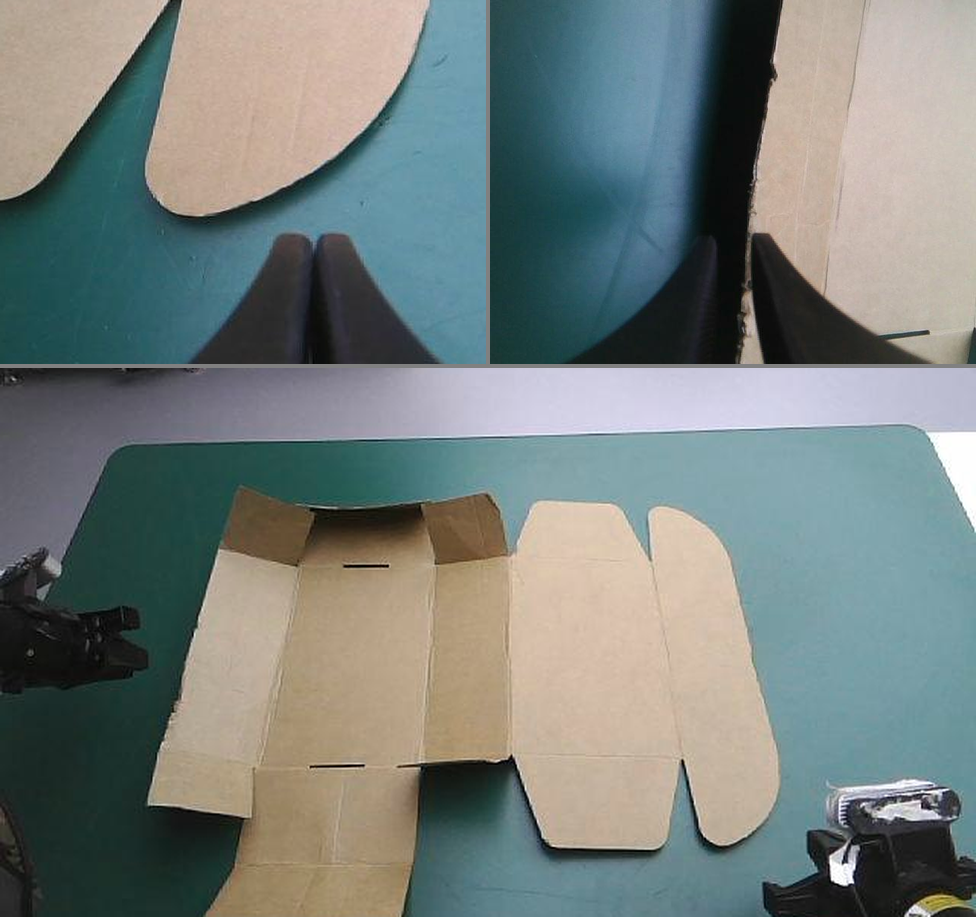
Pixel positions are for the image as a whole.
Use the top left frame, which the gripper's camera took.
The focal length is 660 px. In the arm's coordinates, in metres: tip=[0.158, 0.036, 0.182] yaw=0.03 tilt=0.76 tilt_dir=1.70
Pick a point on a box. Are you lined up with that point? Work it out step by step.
Box: at (279, 18)
Going straight down, the gripper lands at: (334, 327)
Gap right in the picture ≈ -0.023 m
Gap up in the picture ≈ 0.116 m
Picture right, in the arm's axes = (cos(yaw), sin(yaw)) = (cos(0.03), sin(0.03)) = (1.000, 0.030)
Picture up, in the arm's axes = (-sin(yaw), cos(yaw)) = (-0.030, 1.000)
Move = gap right × picture right + gap up × picture up = -0.023 × (1.000, 0.030) + 0.116 × (-0.030, 1.000) = (-0.026, 0.115) m
New position = tip + move = (0.158, 0.036) + (-0.026, 0.115) = (0.132, 0.151) m
Length of the move = √((-0.026)² + 0.115²) = 0.118 m
Lined up (within 0.02 m)? 0.118 ≥ 0.02, so no
